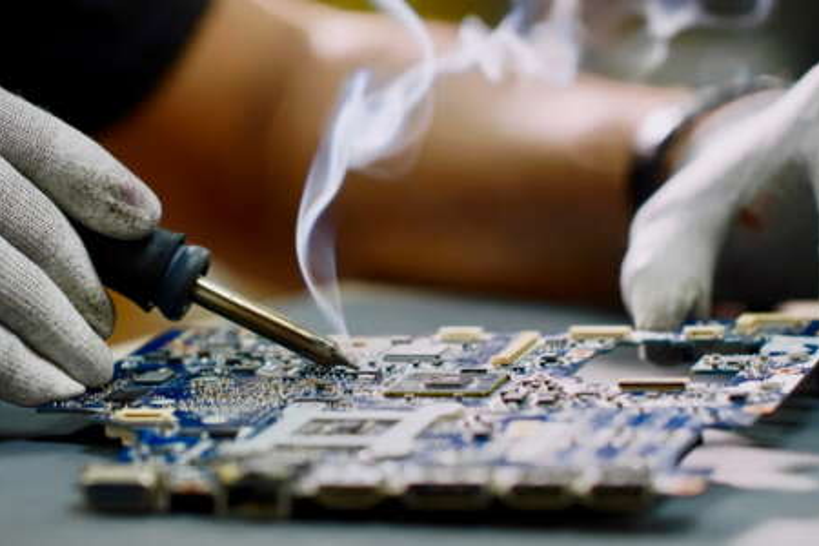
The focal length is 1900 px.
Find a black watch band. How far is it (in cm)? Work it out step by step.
Location: (677, 126)
Endpoints: (628, 177), (774, 77)
Size in pixels = √((774 - 628)² + (177 - 77)²) = 177 px
Actual size ≈ 6.0 cm
Depth = focal length · actual size / size in pixels = 1900 · 6.0 / 177 = 64.4 cm
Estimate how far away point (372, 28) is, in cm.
78.5
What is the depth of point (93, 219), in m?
0.46
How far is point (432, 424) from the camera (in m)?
0.40
